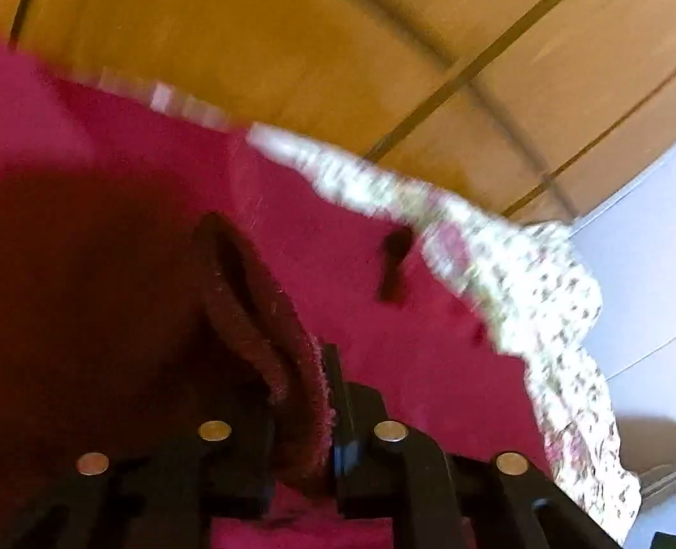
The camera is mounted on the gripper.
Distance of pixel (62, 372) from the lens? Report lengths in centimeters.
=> That's 10.2 centimeters.
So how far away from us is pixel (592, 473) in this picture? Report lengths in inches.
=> Pixel (592, 473) sits about 17.8 inches away.
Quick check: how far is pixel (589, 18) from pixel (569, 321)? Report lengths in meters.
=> It comes to 0.602 meters.
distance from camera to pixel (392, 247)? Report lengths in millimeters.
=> Estimated at 272 millimeters.
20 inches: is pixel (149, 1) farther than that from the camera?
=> Nope.
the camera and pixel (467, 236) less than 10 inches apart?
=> Nope.
